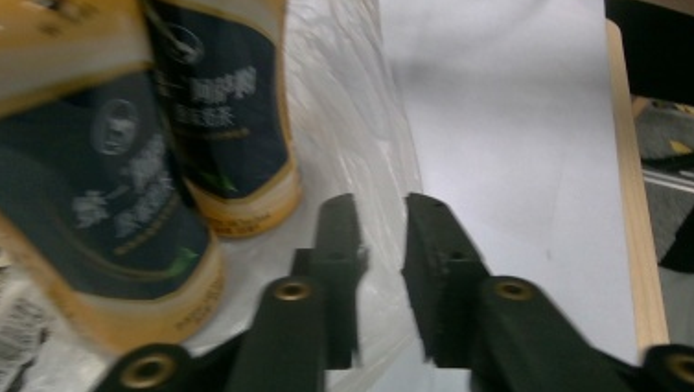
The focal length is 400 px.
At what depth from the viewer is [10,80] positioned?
0.071 metres

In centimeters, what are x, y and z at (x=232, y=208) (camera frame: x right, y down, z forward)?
(-4.8, 0.5, 16.7)

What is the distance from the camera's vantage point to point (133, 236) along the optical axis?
4.30 inches

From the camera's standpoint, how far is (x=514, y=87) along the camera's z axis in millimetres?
278

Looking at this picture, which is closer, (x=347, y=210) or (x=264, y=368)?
(x=264, y=368)

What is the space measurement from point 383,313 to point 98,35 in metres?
0.137

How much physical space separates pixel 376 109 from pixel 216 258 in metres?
0.150

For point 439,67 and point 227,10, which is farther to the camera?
point 439,67

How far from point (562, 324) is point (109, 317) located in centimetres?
12.5

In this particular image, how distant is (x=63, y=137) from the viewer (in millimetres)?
83

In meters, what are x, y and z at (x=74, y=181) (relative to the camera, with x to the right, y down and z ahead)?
(-0.061, -0.003, 0.089)

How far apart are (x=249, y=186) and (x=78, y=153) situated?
0.078 meters

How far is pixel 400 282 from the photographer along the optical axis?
0.178m

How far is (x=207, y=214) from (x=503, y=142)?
0.174m

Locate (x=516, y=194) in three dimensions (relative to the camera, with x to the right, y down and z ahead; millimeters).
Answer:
(91, -1, 215)

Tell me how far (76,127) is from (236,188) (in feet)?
0.256

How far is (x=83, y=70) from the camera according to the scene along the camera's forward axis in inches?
3.15

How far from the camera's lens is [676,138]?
4.901 feet

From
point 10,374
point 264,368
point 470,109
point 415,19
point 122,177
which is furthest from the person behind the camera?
point 415,19

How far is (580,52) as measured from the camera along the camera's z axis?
31.4 centimetres

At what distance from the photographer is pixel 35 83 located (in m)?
0.074

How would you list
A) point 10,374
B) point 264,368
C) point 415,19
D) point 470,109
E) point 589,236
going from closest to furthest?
point 264,368 < point 10,374 < point 589,236 < point 470,109 < point 415,19

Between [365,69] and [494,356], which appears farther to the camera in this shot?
[365,69]
